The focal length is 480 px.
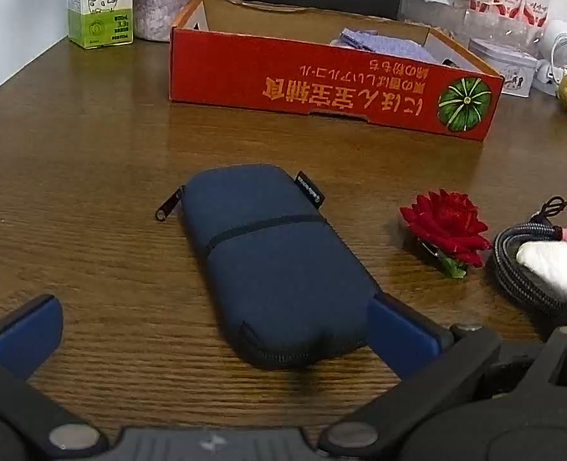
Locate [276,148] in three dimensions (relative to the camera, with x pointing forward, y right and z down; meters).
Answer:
(0.376, -0.005, -0.066)

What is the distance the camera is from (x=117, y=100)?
41.3 cm

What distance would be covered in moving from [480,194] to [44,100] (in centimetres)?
40.0

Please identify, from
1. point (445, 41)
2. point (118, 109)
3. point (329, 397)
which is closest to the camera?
point (329, 397)

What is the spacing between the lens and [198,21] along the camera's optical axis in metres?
0.518

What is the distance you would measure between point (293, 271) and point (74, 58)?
0.445m

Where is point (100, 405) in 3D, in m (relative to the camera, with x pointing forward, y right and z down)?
(0.171, -0.070, 0.072)

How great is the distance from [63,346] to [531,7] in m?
0.819

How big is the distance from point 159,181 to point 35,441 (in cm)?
26.9

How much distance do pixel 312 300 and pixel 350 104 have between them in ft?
0.914

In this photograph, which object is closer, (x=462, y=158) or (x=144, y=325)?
(x=144, y=325)

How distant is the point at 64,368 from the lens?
7.10 inches

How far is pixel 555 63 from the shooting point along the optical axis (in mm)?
708

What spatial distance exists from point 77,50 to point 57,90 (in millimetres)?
152

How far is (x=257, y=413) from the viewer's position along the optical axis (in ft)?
0.599

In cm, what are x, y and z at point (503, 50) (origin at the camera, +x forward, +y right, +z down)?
(62.7, 34.2, -25.8)

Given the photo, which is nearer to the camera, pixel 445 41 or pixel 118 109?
pixel 118 109

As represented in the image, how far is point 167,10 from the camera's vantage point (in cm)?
57.9

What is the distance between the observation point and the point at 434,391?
7.7cm

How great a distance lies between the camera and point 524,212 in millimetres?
354

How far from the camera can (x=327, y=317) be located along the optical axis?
0.645 feet

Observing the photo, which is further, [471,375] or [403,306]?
[403,306]

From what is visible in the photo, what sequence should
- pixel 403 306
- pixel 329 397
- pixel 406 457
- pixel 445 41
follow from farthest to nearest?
pixel 445 41
pixel 329 397
pixel 403 306
pixel 406 457
